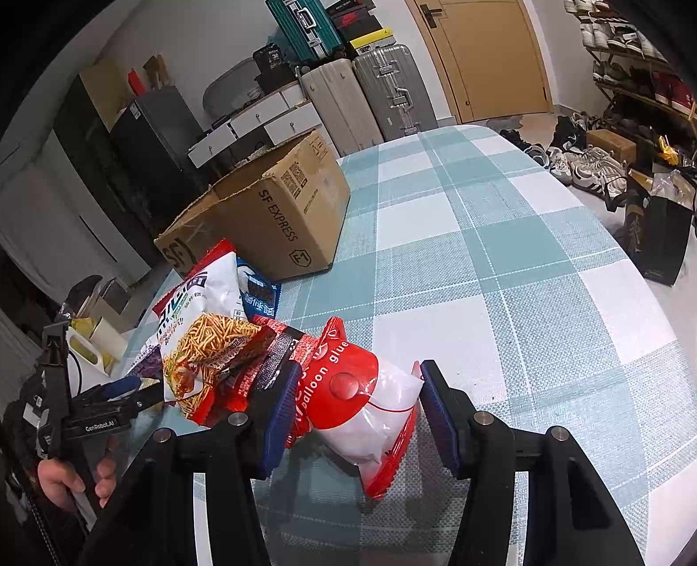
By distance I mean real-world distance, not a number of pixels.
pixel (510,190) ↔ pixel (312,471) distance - 0.323m
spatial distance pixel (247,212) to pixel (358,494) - 0.239m
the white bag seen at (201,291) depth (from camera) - 0.161m
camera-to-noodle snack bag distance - 0.143m
